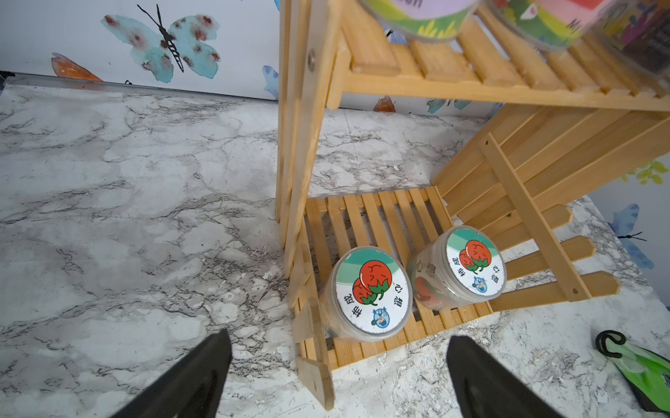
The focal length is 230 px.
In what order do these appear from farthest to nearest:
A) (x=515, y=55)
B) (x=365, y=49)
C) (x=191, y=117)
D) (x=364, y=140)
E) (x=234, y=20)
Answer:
(x=364, y=140) → (x=191, y=117) → (x=234, y=20) → (x=515, y=55) → (x=365, y=49)

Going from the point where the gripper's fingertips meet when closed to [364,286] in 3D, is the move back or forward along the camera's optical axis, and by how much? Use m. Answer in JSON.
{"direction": "forward", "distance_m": 0.128}

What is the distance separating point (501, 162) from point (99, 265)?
50.0 centimetres

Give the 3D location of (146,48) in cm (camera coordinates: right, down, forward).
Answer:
(-29.5, -23.7, 36.0)

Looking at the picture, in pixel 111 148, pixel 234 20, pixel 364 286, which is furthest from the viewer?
pixel 234 20

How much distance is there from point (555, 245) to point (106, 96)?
0.637 meters

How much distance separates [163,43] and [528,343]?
2.323 feet

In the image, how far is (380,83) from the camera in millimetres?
85

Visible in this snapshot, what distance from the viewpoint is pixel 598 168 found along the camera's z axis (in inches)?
9.29

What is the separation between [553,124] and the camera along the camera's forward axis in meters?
0.255

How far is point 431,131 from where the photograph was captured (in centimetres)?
52.9

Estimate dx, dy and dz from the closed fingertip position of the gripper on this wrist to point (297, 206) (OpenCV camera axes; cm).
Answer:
(-2.7, -5.5, 6.4)

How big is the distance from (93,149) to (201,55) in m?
0.204

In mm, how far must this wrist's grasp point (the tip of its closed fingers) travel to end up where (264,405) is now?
225

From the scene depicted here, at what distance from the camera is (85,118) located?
33.7 cm

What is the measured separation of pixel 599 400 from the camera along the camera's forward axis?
349mm

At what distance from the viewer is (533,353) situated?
1.168ft

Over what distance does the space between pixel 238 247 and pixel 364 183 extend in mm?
226

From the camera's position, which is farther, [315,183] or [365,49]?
[315,183]

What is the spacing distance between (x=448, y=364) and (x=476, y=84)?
111 mm

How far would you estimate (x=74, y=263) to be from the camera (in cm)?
26.2

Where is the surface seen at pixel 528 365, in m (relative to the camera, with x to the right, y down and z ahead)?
(0.281, 0.211, 0.345)

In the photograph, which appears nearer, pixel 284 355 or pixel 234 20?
pixel 284 355

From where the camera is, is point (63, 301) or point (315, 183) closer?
point (63, 301)

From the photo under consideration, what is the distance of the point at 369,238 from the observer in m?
0.365

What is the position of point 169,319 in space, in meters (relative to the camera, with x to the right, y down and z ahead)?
(-0.189, 0.111, 0.261)

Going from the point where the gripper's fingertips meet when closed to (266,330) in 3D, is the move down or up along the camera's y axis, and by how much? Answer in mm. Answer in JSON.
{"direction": "down", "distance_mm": 81}
